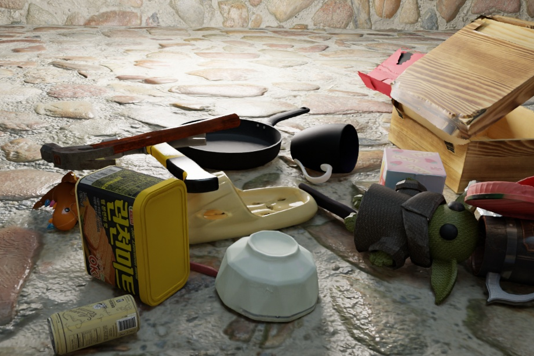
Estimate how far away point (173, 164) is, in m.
0.75
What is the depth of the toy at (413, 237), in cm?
65.3
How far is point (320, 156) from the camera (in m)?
0.87
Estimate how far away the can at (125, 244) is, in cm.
58.7
